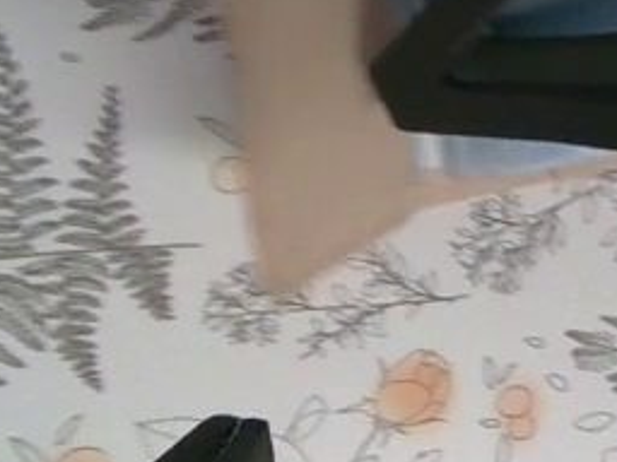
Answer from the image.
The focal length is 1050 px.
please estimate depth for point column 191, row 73 225 mm
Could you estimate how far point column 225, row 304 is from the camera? 233 mm
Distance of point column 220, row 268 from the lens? 232 mm
